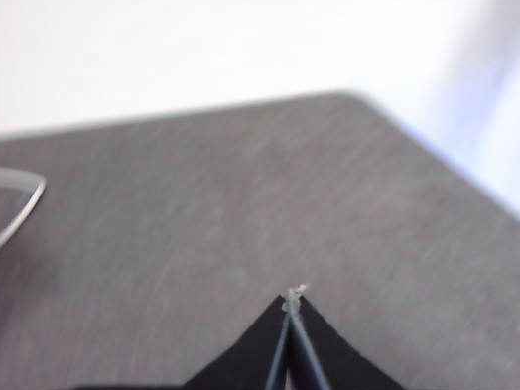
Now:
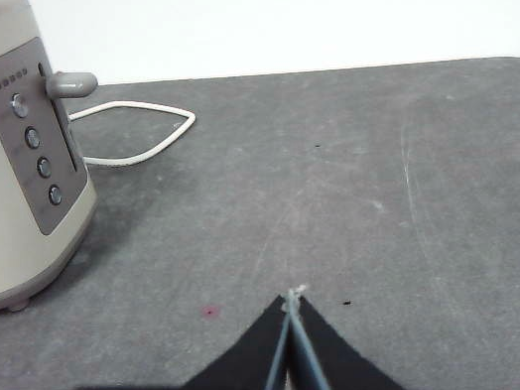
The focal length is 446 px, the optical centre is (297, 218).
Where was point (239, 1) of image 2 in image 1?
[77, 51]
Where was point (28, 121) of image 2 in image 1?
out of view
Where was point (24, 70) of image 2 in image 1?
out of view
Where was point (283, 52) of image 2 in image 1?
[131, 97]
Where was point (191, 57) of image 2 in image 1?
[28, 107]
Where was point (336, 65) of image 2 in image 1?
[188, 107]
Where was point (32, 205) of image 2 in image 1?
out of view
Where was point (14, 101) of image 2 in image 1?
out of view
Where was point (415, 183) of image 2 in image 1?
[272, 244]
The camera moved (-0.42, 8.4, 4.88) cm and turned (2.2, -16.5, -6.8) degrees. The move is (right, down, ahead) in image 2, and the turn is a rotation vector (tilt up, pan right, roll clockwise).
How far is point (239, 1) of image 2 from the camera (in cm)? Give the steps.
Match in image 1: (77, 51)
Lens distortion: small
Without the rotation = (77, 51) rotated by (-2.2, 16.5, 6.8) degrees = (239, 68)
Disparity in y = 68 - 1 = 67 px
Pixels from centre = 68 - 218 = -150 px
Depth = (focal length * move down - pixels from centre * move ahead) / disparity = (446 * 8.4 - (-150) * 4.88) / 67 = (3746.4 - (-732)) / 67 = 4478.4 / 67 = 66.8 cm
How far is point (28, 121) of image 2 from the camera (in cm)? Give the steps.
Match in image 1: out of view, so can't triangulate
Estimated depth: about 27.9 cm
